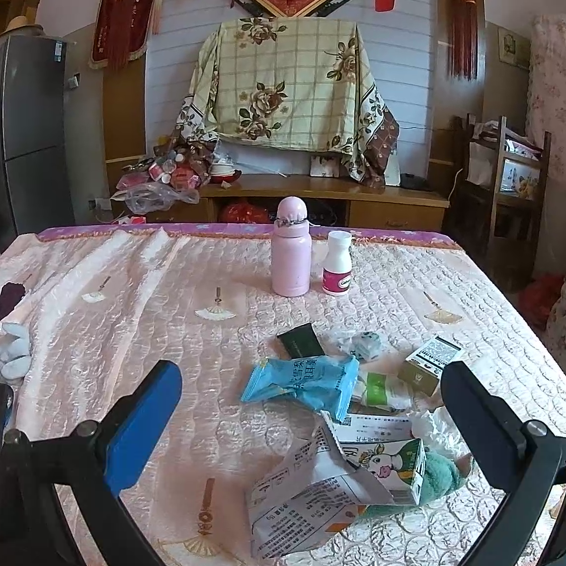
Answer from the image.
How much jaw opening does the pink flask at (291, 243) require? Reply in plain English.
The span of the pink flask at (291, 243) from edge to edge is 6.5 centimeters.
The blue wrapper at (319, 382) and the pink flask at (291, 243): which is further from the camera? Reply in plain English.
Out of the blue wrapper at (319, 382) and the pink flask at (291, 243), the one further from the camera is the pink flask.
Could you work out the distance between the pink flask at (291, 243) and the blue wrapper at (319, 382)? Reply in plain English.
Measured point to point, the pink flask at (291, 243) and the blue wrapper at (319, 382) are 24.4 centimeters apart.
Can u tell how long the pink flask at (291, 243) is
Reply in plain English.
Based on the photo, the length of the pink flask at (291, 243) is estimated at 17.2 centimeters.
